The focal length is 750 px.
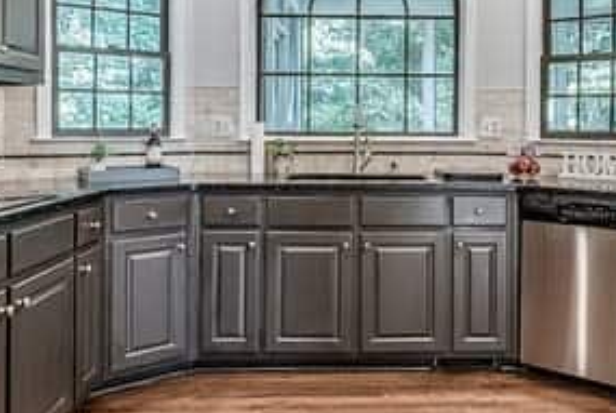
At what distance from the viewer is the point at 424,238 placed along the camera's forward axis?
3.72m

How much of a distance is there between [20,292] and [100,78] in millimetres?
1812

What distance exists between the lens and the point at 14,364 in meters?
2.61

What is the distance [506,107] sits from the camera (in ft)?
14.0

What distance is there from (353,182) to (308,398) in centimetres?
103

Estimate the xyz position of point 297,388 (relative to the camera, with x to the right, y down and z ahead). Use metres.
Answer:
(-0.04, 0.83, 3.62)

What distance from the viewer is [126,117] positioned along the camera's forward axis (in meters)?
4.26

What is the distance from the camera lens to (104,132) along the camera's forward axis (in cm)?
417

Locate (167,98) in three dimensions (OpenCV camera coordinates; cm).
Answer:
(-78, -62, 432)

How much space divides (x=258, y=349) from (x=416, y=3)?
7.06ft

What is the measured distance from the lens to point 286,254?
376 centimetres

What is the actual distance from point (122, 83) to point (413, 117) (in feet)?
5.47

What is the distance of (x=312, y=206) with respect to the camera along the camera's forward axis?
3723mm

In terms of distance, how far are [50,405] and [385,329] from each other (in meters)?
1.57

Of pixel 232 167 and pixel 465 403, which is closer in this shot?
pixel 465 403

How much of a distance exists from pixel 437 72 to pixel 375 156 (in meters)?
0.63

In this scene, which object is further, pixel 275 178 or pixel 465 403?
pixel 275 178

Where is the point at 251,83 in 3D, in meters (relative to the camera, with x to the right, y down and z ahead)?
(-0.31, -0.72, 4.35)

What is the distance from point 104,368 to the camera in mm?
3533

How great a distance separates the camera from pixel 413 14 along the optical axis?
4.35m
